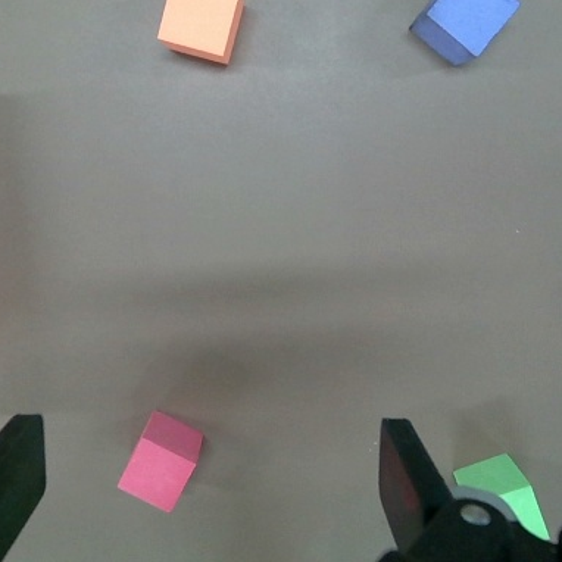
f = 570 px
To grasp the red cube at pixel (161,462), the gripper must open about 6.0 cm.
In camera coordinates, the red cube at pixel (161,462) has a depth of 54.0 cm.
